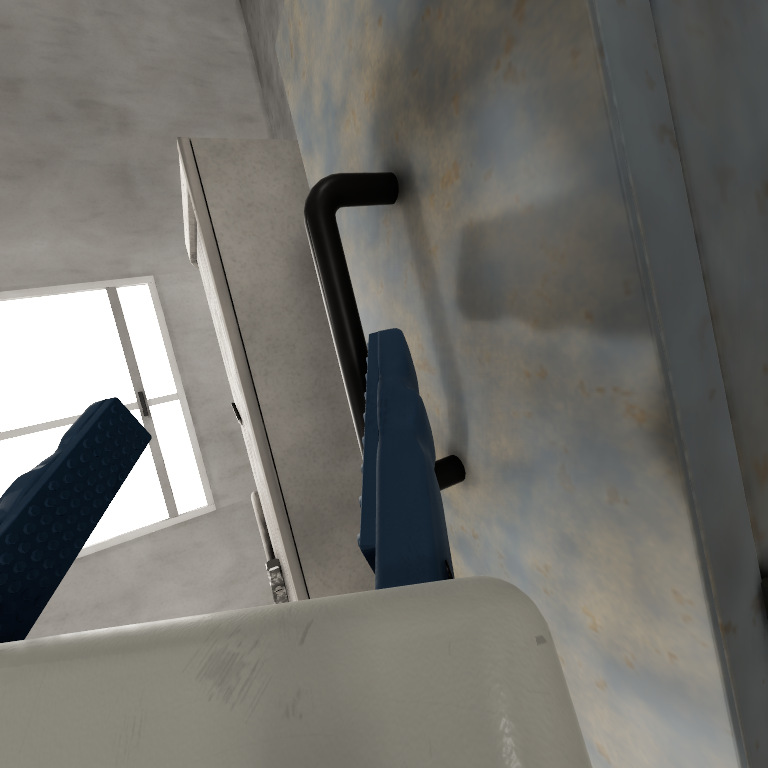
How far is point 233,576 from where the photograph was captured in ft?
10.03

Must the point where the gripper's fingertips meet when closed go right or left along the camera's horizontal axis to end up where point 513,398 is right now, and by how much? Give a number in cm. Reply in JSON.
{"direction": "right", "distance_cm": 4.5}

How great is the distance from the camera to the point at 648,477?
9.6 centimetres

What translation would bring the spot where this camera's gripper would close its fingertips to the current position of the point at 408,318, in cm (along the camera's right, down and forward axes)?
(1.4, -2.1, 4.0)

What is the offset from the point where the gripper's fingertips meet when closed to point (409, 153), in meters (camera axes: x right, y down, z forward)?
(0.012, -0.077, 0.012)

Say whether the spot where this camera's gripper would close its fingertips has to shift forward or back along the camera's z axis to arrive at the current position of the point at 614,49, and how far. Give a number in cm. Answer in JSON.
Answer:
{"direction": "back", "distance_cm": 5.0}

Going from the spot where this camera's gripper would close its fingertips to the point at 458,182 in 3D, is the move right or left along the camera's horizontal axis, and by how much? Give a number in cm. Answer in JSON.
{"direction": "right", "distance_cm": 2.7}

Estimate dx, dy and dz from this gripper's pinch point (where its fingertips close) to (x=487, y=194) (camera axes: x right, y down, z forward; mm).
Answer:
(34, -49, -17)

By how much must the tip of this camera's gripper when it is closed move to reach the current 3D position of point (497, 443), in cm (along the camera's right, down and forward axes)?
(4.4, 2.9, 0.7)

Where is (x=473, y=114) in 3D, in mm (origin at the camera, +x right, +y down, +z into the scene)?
(26, -79, 117)

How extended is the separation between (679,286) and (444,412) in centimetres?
9.4

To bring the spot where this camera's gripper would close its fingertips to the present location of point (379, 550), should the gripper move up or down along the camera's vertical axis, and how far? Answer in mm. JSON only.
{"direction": "down", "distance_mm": 36}

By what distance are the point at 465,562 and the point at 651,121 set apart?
6.73 inches

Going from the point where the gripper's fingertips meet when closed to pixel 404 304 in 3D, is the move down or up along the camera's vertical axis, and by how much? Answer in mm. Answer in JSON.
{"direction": "up", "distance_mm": 27}

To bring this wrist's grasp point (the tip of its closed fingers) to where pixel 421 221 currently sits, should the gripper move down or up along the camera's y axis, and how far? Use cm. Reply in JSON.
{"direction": "up", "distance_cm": 5.4}

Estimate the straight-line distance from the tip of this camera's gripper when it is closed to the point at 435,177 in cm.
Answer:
6.7

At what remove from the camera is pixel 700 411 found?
9.4cm

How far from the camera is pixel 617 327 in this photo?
0.309ft

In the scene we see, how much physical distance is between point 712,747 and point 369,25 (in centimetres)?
24.7

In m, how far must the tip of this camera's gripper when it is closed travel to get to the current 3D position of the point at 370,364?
0.02
